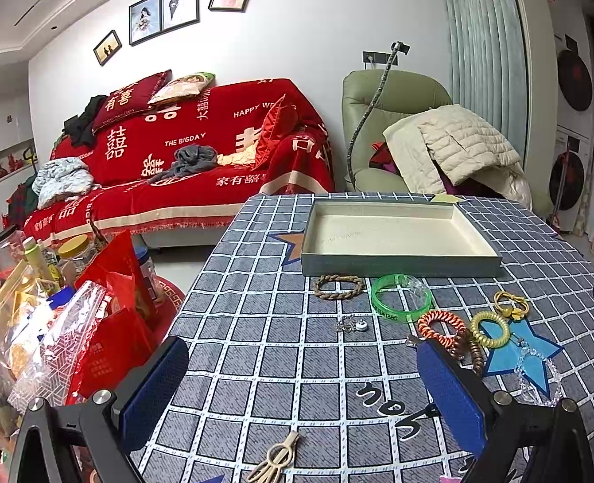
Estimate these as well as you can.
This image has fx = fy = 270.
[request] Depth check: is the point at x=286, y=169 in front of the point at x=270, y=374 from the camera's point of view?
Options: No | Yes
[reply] No
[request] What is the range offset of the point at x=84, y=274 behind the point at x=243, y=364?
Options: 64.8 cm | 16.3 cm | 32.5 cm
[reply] 16.3 cm
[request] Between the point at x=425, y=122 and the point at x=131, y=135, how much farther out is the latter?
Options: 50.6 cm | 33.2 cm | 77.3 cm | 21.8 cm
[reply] 77.3 cm
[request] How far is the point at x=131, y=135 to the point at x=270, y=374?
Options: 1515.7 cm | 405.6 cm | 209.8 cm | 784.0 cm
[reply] 209.8 cm
